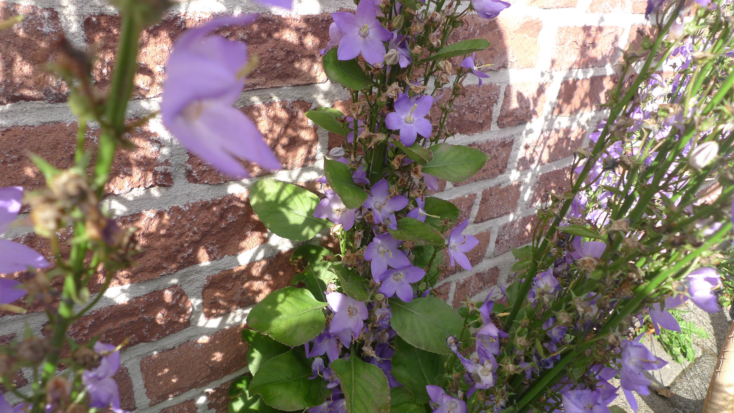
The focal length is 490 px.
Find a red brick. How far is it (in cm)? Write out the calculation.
Pixel: (260, 38)
Edge pixels: (89, 43), (324, 45)
Size in pixels = sqrt((324 - 89)^2 + (45 - 43)^2) = 235 px
True size: about 16.5 cm
Depth = focal length * true size / size in pixels = 490 * 16.5 / 235 = 34.4 cm
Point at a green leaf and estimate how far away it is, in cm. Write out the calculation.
Pixel: (286, 209)
Edge pixels: (250, 186), (320, 230)
Size in pixels = sqrt((320 - 250)^2 + (230 - 186)^2) = 83 px
True size: about 6.3 cm
Depth = focal length * true size / size in pixels = 490 * 6.3 / 83 = 37.2 cm
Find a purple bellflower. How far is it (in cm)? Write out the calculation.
Pixel: (212, 100)
Edge pixels: (194, 29), (231, 175)
Size in pixels = sqrt((231 - 194)^2 + (175 - 29)^2) = 151 px
True size: about 4.2 cm
Depth = focal length * true size / size in pixels = 490 * 4.2 / 151 = 13.6 cm
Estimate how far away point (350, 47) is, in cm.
31.4
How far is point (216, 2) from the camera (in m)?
0.321
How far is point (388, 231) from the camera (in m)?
0.354
